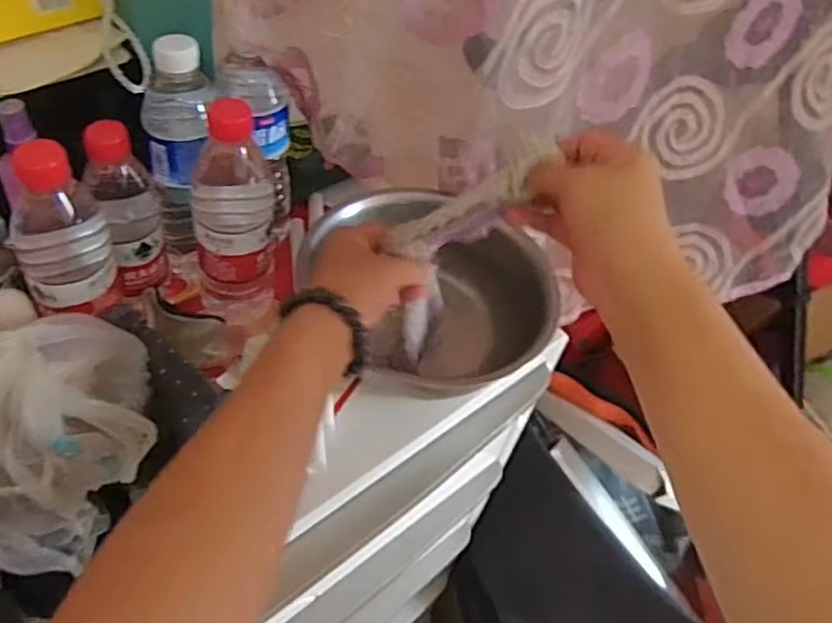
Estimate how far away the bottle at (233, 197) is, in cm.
51.8
